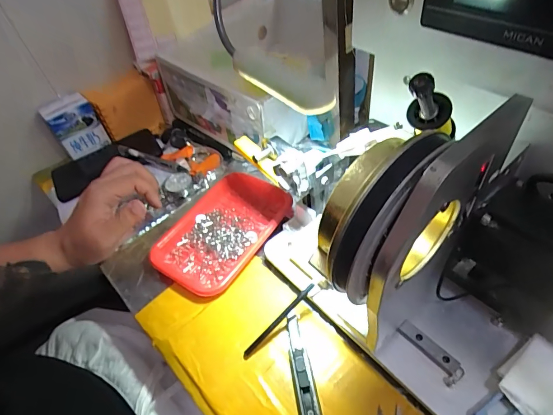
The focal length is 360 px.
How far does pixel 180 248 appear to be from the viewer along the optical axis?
0.432 m

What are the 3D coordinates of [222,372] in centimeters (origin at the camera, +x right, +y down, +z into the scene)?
(-4.9, 15.0, 32.3)

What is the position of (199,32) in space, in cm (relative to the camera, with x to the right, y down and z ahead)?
(-12.8, -28.8, 58.8)

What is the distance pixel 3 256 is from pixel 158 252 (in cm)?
16.5

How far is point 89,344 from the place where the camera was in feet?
1.419

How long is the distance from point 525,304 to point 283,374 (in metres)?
0.223

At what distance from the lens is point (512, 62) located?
0.221 metres

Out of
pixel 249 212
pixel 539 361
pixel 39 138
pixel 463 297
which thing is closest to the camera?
pixel 539 361

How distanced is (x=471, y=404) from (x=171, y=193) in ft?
1.368

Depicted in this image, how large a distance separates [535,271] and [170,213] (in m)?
0.419

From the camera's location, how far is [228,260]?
0.412 meters

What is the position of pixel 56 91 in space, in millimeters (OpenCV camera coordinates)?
(-340, -179, 550)

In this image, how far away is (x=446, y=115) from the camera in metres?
0.222

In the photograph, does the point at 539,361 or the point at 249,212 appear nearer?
the point at 539,361

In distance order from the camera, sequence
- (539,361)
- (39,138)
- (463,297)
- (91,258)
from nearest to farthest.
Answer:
(539,361)
(463,297)
(91,258)
(39,138)

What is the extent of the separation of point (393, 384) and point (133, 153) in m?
0.481

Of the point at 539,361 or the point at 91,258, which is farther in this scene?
the point at 91,258

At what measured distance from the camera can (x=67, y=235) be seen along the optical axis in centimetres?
40.9

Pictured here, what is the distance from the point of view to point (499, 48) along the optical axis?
21.8 cm

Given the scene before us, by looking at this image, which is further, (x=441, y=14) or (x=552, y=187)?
(x=552, y=187)

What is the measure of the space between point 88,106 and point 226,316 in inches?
15.88

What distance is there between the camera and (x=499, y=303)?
319 millimetres

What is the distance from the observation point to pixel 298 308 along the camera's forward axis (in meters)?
0.355
